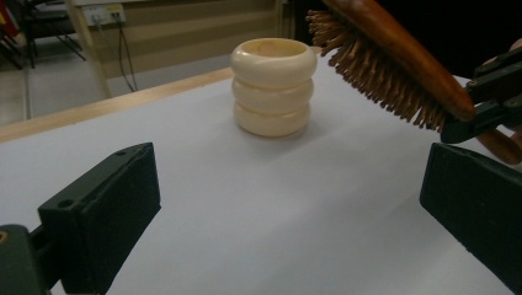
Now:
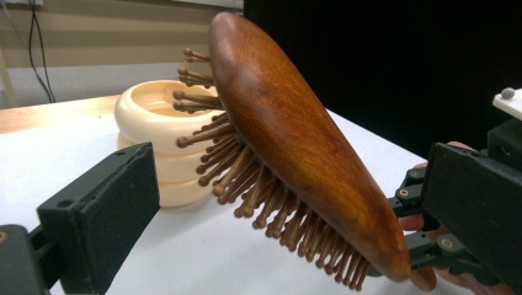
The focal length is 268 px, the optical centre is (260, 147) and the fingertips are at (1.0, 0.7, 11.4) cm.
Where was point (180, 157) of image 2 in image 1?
[282, 91]
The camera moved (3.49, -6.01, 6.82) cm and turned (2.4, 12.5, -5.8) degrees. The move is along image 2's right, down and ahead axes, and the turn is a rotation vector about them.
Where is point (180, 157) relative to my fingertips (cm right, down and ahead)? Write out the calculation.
In image 1: (282, 91)
Lens distortion: small
With the camera's turn undone = (282, 91) rotated by (-2.4, -12.5, 5.8) degrees = (228, 102)
Parallax in y = 102 - 157 = -55 px
Pixels from centre = 102 - 147 = -45 px
Depth = (focal length * move down - pixels from centre * move ahead) / parallax = (268 * (-6.01) - (-45) * 6.82) / (-55) = (-1610.68 - (-306.9)) / (-55) = -1303.78 / (-55) = 23.7 cm
Right of the camera = (x - centre x) * depth / focal length = (180 - 260) * 23.7 / 268 = -7.1 cm
Down from the camera = (y - centre y) * depth / focal length = (157 - 147) * 23.7 / 268 = 0.9 cm
Offset = (right, down, depth) - fingertips = (-7.1, 0.9, 23.7) - (1.0, 0.7, 11.4) = (-8.1, 0.2, 12.3) cm
Between the fingers? no
